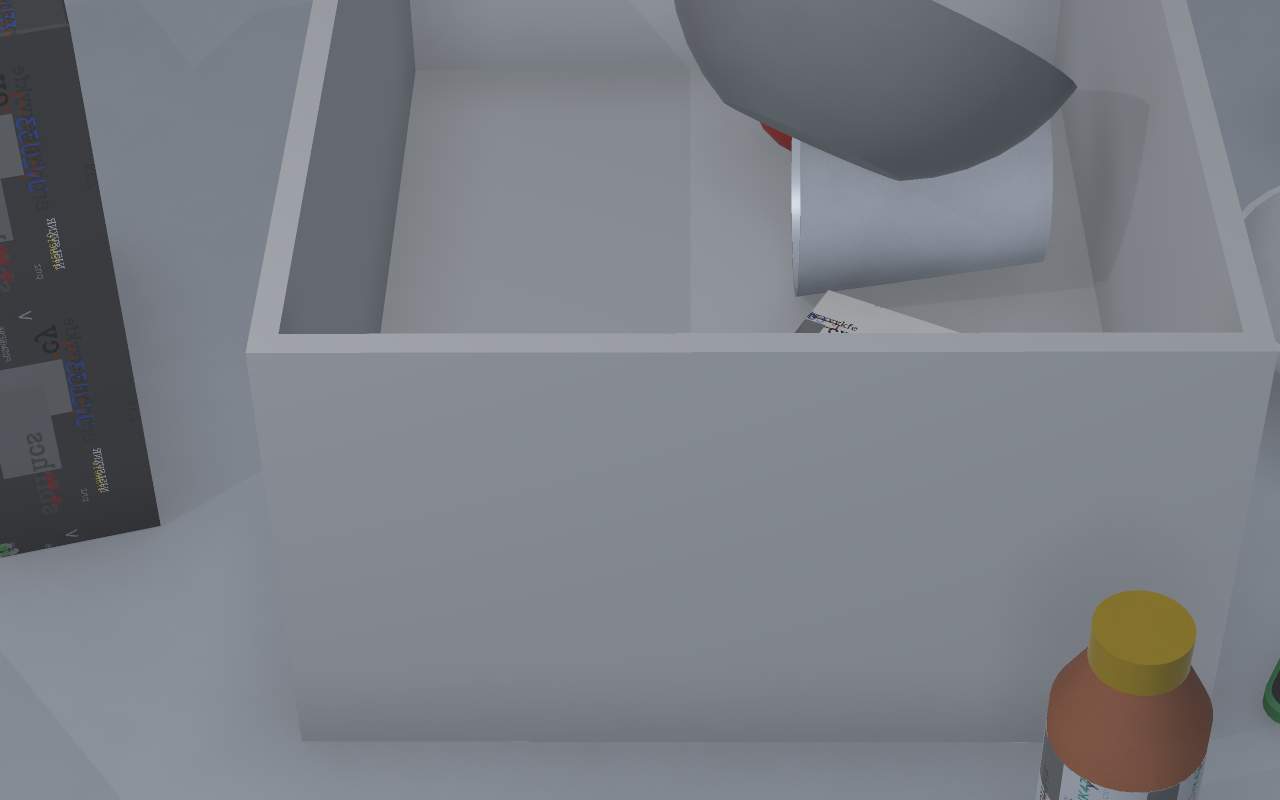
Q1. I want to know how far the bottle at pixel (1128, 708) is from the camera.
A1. 0.768m.

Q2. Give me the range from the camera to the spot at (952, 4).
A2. 1.151m.

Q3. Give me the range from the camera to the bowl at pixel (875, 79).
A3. 0.879m.

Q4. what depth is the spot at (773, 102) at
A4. 0.904m.

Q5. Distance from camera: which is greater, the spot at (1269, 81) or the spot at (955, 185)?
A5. The spot at (1269, 81).

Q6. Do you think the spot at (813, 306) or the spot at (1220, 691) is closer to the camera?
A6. The spot at (1220, 691).

